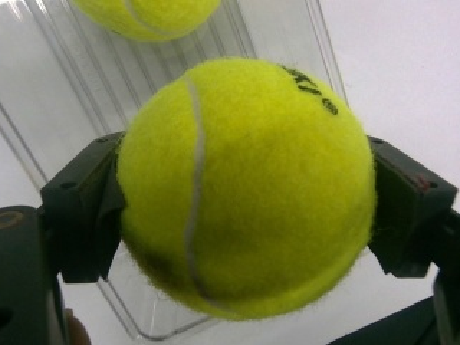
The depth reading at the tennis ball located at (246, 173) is 2.6 inches.
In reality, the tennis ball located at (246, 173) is 2.4 inches wide.
